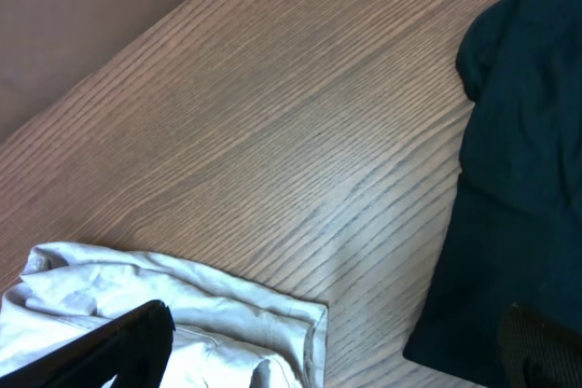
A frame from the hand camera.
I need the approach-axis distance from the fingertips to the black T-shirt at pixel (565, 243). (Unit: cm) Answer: 15.0 cm.
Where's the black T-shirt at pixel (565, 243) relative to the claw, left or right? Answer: Right.
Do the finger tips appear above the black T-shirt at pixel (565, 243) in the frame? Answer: No.
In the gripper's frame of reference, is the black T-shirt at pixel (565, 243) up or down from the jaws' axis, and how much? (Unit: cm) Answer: Down: 7.1 cm.
